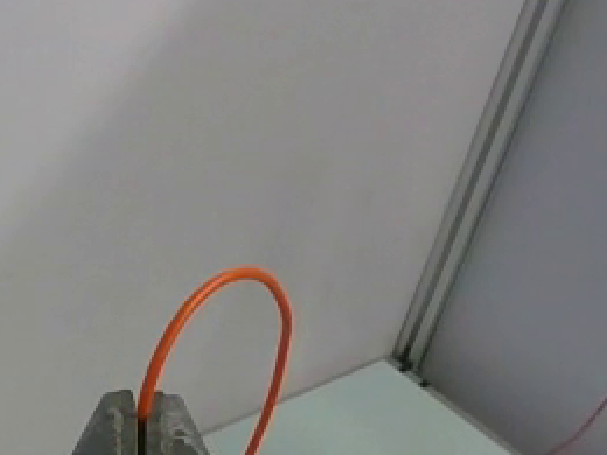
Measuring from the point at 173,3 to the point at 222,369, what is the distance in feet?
1.181

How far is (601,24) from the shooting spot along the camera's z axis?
89.1 cm

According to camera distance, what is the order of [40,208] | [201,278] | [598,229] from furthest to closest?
[598,229] > [201,278] > [40,208]

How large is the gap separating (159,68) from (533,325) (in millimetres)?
540

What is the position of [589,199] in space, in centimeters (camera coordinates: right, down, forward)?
(26.5, -2.4, 92.0)

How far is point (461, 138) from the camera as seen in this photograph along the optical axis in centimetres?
94.0

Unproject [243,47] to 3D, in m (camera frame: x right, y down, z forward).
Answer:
(-0.044, -0.124, 0.650)

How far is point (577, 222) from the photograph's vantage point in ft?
3.053

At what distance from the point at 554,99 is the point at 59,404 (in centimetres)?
55.5

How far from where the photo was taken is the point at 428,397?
3.215 feet

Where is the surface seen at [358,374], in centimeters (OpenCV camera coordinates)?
(5.6, 15.7, 98.4)

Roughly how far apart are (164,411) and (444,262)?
897 mm

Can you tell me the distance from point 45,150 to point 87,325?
159 mm

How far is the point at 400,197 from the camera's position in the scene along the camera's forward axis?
91.1 cm

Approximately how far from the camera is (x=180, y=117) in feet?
2.084

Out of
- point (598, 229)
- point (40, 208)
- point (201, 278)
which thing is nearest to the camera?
point (40, 208)

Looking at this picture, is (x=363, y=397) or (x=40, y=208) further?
(x=363, y=397)

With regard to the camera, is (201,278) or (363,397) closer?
(201,278)

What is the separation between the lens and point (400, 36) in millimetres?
784

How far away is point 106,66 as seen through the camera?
56.4 cm

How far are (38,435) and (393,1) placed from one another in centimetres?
43.9

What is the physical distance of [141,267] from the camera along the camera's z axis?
0.674 meters
